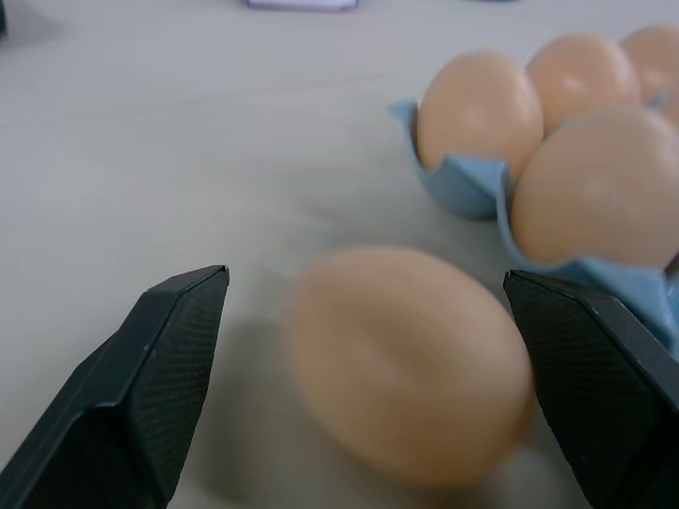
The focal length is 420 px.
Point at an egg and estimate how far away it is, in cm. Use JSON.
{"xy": [408, 362], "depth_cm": 6.9}
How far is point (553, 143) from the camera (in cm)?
11.2
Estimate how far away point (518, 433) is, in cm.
7.1
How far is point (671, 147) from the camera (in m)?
0.10
